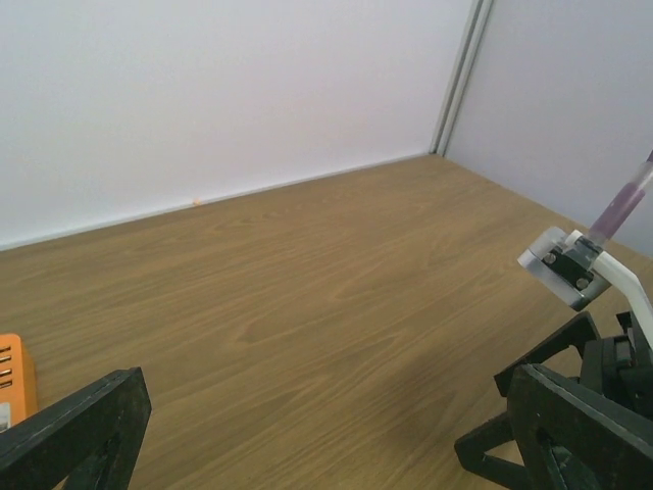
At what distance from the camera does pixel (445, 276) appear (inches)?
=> 18.4
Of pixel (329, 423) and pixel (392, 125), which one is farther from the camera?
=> pixel (392, 125)
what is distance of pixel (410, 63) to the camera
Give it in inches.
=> 26.4
